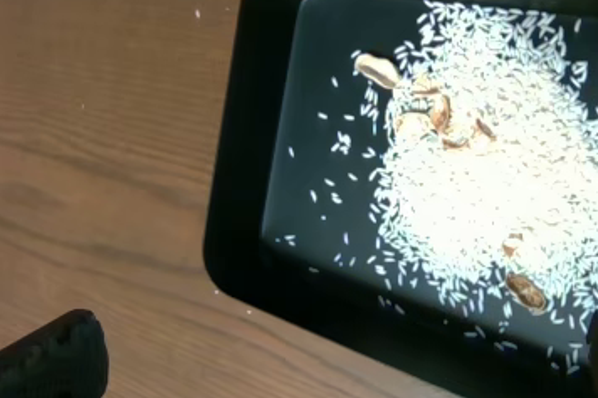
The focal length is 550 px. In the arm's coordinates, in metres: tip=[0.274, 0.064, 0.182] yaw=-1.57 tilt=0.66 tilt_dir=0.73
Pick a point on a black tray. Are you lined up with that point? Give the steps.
Black tray: pixel (256, 177)
Spot straight below the gripper: (518, 221)
Gap right in the picture ≈ -0.150 m
Gap up in the picture ≈ 0.017 m
Picture right, in the arm's axes = (cos(yaw), sin(yaw)) = (cos(-1.57), sin(-1.57)) = (0.001, -1.000)
Picture up, in the arm's axes = (-sin(yaw), cos(yaw)) = (1.000, 0.001)
Move = gap right × picture right + gap up × picture up = -0.150 × (0.001, -1.000) + 0.017 × (1.000, 0.001) = (0.017, 0.150) m
New position = tip + move = (0.274, 0.064) + (0.017, 0.150) = (0.291, 0.214) m
Length of the move = √(0.017² + 0.150²) = 0.151 m
Lined up (within 0.02 m)? 0.151 ≥ 0.02, so no
